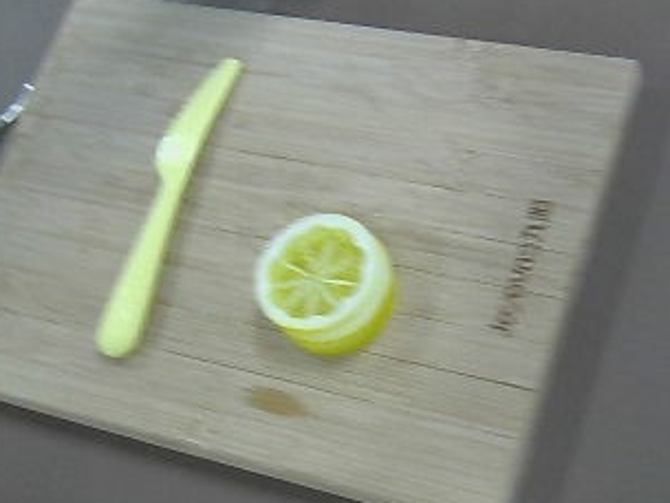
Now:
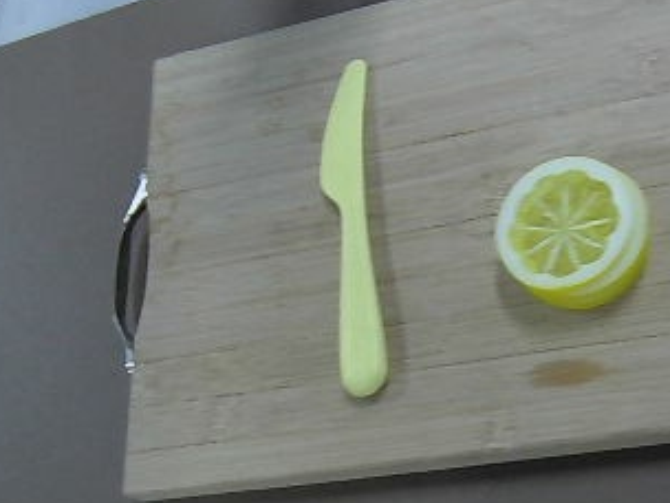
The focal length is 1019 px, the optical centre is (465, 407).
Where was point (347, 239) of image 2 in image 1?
[156, 213]
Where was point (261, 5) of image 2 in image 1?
out of view
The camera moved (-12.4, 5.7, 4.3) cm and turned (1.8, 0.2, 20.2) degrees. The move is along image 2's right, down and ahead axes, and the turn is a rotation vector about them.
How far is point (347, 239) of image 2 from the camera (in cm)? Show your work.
Match in image 1: (156, 213)
Lens distortion: small
With the camera's turn undone = (156, 213) rotated by (-1.8, -0.2, -20.2) degrees = (111, 364)
Parallax in x = 111 − 347 = -236 px
Pixels from centre = 111 − 465 = -354 px
Depth = (focal length × move right − pixels from centre × move ahead) / parallax = (1019 × (-12.4) − (-354) × 4.3) / (-236) = (-12635.6 − (-1522.2)) / (-236) = -11113.4 / (-236) = 47.1 cm
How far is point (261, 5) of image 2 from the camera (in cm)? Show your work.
Match in image 1: out of view, so can't triangulate
Estimated depth ≈ 55.1 cm
